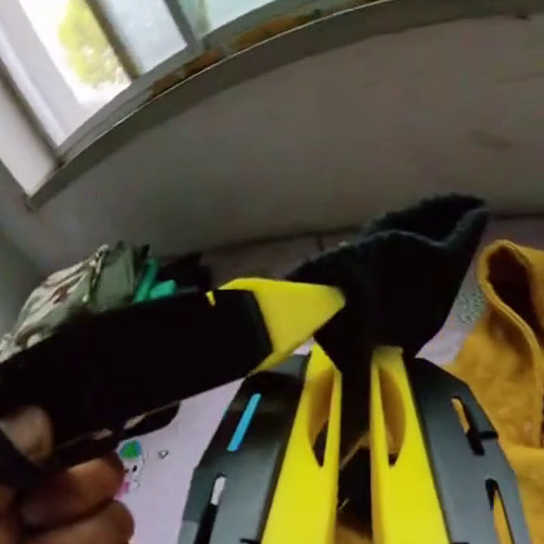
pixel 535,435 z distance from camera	21.3 cm
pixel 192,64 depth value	66.8 cm
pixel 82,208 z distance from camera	91.2 cm
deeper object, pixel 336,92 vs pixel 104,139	Pixel 104,139
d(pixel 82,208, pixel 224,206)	46.4 cm
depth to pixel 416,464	6.3 cm
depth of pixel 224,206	72.2 cm
